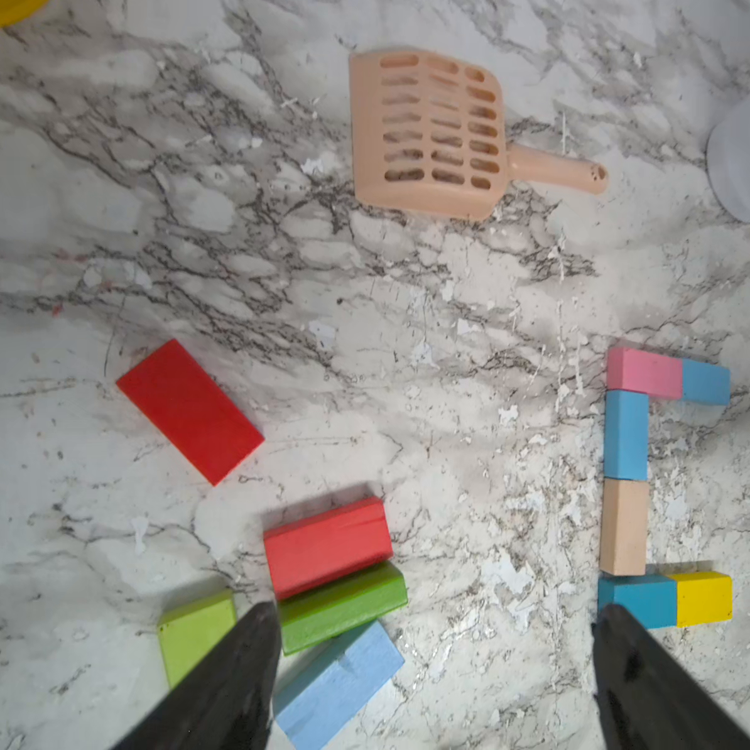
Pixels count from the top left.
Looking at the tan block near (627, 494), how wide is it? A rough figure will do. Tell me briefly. Just about 32 millimeters.
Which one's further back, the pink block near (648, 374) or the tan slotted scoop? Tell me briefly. I'd go with the pink block.
